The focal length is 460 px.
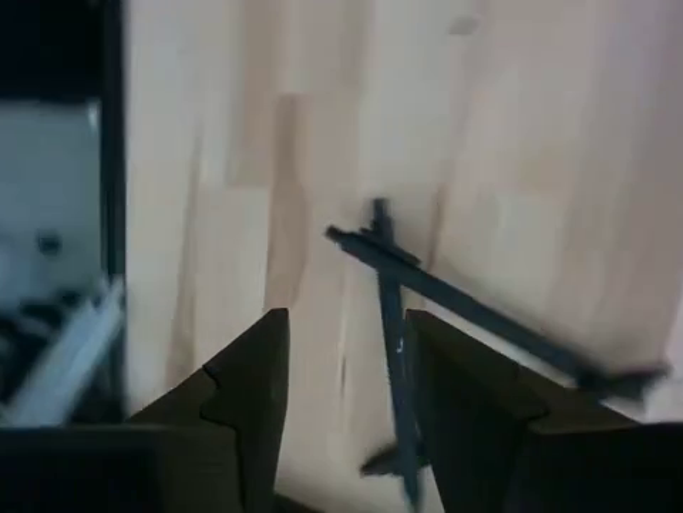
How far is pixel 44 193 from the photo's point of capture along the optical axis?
0.882 feet

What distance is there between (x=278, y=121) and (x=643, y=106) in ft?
0.492

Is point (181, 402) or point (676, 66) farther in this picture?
point (676, 66)

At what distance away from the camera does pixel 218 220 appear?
0.805 ft

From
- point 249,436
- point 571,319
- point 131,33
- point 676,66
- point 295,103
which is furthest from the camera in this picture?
point 131,33

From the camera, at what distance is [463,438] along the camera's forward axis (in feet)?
0.258

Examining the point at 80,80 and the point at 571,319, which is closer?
the point at 571,319

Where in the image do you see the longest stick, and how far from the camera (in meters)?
(392, 342), 0.224 meters

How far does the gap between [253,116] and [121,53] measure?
0.090 m

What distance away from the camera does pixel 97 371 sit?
0.278 metres

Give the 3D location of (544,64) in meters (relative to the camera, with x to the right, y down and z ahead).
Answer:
(0.078, -0.074, 0.183)

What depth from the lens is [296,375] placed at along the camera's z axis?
24.7 centimetres

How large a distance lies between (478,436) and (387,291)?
146 mm

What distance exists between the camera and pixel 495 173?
196 mm

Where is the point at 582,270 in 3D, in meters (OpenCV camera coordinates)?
(0.097, 0.005, 0.193)

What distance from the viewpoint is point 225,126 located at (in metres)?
0.233

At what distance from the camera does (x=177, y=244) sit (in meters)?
0.257

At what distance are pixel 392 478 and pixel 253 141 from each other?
18.5 centimetres
